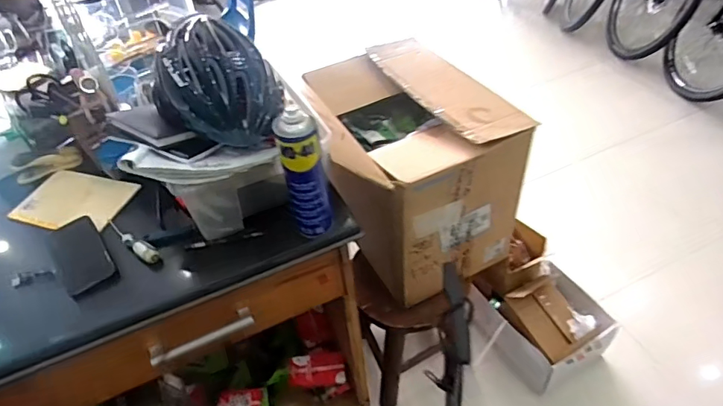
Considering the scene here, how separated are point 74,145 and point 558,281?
1419mm

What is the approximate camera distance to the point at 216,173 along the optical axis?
2.429ft

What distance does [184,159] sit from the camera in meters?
0.782

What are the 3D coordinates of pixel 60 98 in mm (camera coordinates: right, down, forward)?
(-604, -210, 992)

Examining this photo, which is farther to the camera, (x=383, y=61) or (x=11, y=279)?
(x=383, y=61)

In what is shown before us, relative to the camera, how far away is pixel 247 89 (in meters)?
0.815

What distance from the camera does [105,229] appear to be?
0.904m

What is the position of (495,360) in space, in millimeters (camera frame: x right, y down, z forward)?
(411, 482, 1515)

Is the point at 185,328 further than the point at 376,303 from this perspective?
No

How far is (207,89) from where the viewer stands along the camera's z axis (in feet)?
2.605

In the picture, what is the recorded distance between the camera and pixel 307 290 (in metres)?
0.943

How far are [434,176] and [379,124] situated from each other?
1.302 feet

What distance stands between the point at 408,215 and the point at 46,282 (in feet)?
2.226

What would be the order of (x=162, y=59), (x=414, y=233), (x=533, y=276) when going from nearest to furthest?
(x=162, y=59) < (x=414, y=233) < (x=533, y=276)

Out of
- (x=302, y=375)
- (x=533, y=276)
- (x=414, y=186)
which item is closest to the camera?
(x=414, y=186)

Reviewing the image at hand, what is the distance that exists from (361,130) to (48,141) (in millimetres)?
749

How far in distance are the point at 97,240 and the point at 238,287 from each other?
0.263 metres

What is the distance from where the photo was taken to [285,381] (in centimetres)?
140.4

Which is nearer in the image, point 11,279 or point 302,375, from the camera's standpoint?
point 11,279

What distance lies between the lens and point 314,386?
1.322m

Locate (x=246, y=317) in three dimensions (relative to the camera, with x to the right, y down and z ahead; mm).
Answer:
(-210, 209, 901)

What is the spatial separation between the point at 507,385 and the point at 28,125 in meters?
1.440

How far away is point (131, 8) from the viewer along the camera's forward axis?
3.735ft
